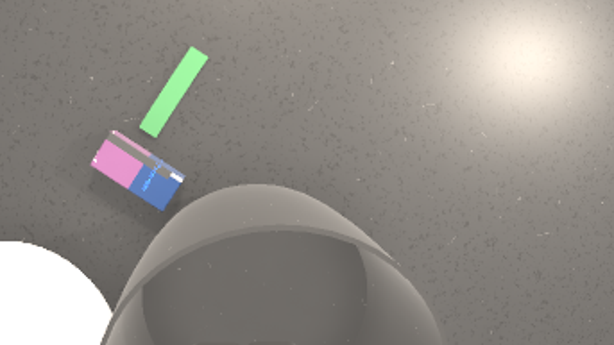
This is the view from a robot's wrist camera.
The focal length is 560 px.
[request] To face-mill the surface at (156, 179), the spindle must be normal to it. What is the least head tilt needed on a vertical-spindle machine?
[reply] Around 0°.
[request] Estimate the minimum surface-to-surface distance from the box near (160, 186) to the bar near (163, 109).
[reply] Around 1.3cm.
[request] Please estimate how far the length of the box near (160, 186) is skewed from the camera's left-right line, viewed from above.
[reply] Around 35°.
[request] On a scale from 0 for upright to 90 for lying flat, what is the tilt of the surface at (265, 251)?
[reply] Around 90°.
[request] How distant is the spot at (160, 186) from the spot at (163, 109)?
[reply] Around 6.1cm.
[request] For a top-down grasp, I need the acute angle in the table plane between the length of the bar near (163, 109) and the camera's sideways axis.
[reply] Around 56°.
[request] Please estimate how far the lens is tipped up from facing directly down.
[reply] Around 12°.
